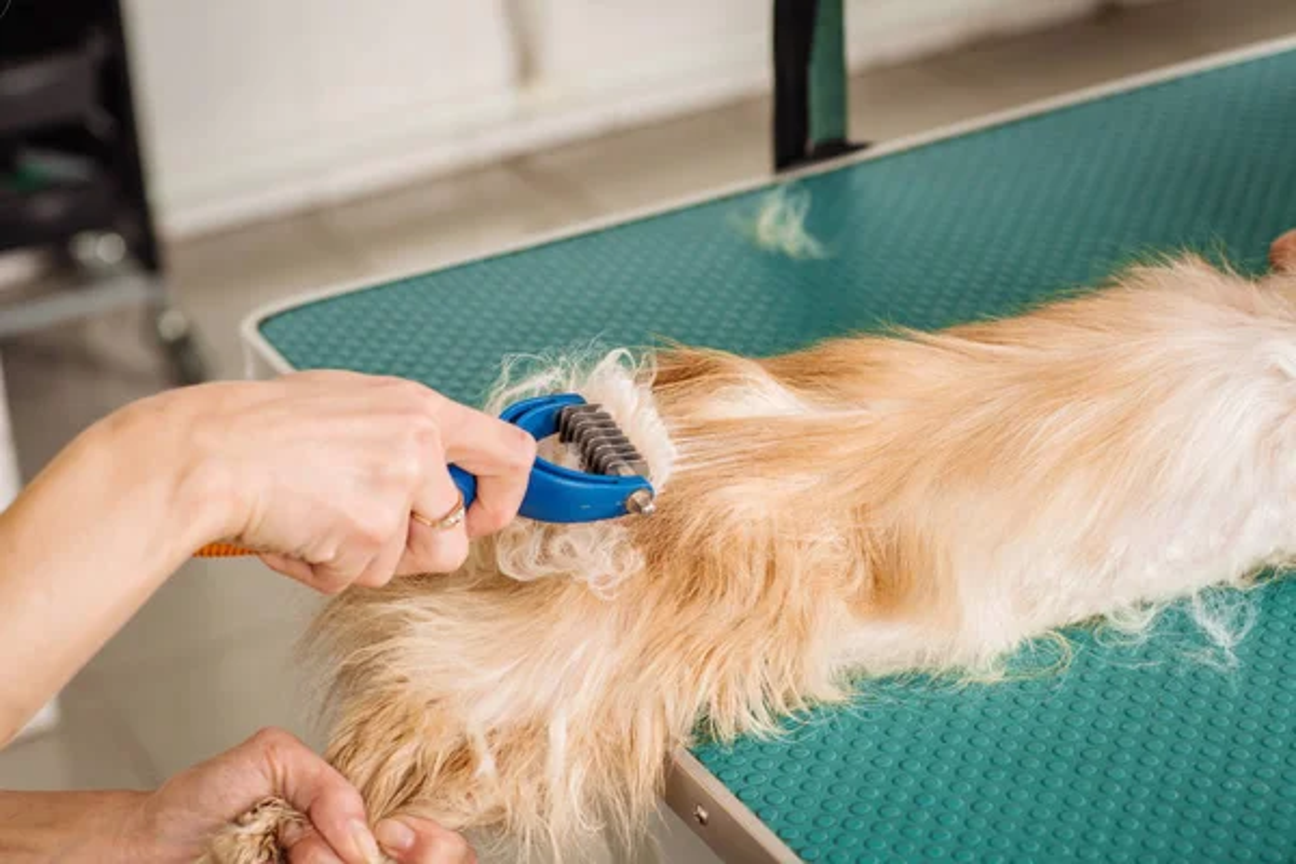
Operator: how far apart the blue grooming tool at pixel (571, 484) and the grooming brush head at pixel (603, 448)
Tell me briefly.
Robot: Straight line: 3.7 centimetres.
Operator: Is it more than 50 centimetres from the camera to the surface at (953, 379)?
Robot: yes
Operator: From the camera, how far is the grooming brush head at pixel (603, 448)? Answer in a sentence.
Robot: It's roughly 99.8 centimetres from the lens.
Operator: What depth would a depth sensor at the camera report for the blue grooming tool at pixel (571, 484)? Tell me briefly.
Robot: Roughly 96.6 centimetres from the viewpoint.
Operator: In this picture, how far from the camera is the surface at (925, 426)? Tell me briefly.
Robot: 104.3 centimetres or so.
